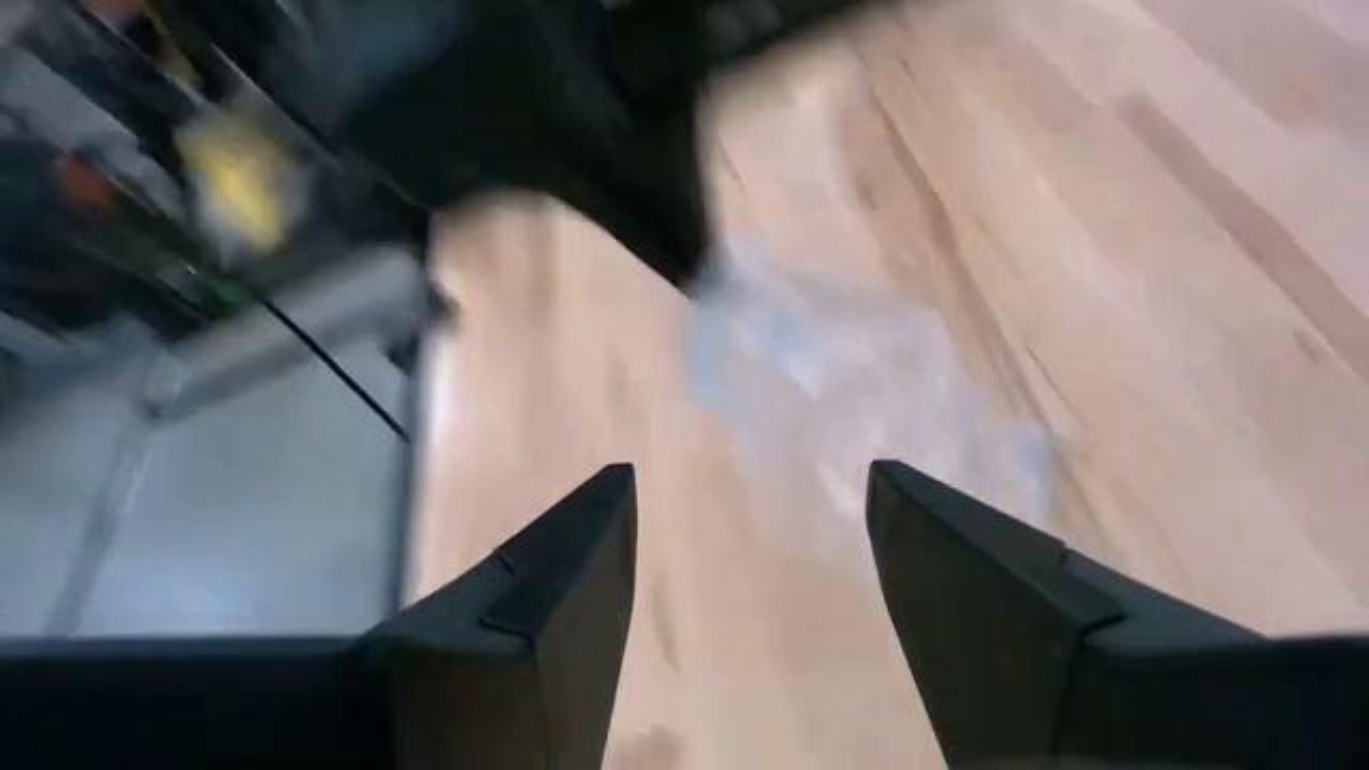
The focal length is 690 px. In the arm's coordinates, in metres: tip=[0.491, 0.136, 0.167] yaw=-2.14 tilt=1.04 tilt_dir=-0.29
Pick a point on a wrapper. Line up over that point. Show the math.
Wrapper: at (858, 396)
Going straight down, the gripper lands at: (922, 700)
Offset right in the picture ~ -0.002 m
Offset up in the picture ~ 0.126 m
Picture right, in the arm's axes = (cos(yaw), sin(yaw)) = (cos(-2.14), sin(-2.14)) = (-0.539, -0.842)
Picture up, in the arm's axes = (-sin(yaw), cos(yaw)) = (0.842, -0.539)
Move = offset right * picture right + offset up * picture up = -0.002 * (-0.539, -0.842) + 0.126 * (0.842, -0.539) = (0.107, -0.066) m
Target = tip + move = (0.491, 0.136) + (0.107, -0.066) = (0.598, 0.070) m
Distance to move = sqrt(0.107**2 + (-0.066)**2) = 0.126 m
Lined up before moving (within 0.02 m)? 0.126 >= 0.02, so no
